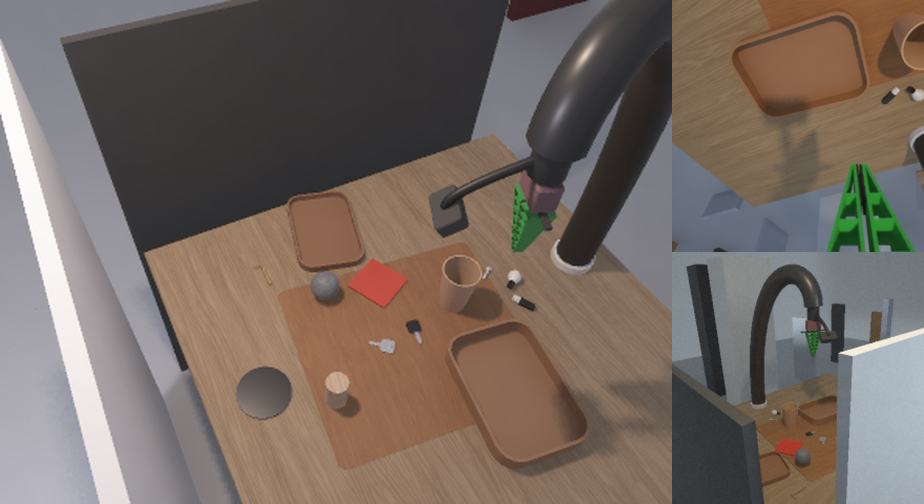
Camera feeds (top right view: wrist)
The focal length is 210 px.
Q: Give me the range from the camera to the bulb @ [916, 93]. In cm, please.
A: 41.1 cm.
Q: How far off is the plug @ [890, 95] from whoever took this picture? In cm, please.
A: 43.6 cm.
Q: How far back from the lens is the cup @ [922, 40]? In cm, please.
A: 33.3 cm.
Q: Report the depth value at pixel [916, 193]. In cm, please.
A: 177.5 cm.
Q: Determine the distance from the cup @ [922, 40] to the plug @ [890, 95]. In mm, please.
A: 135 mm.
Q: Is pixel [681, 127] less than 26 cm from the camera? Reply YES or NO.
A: NO.
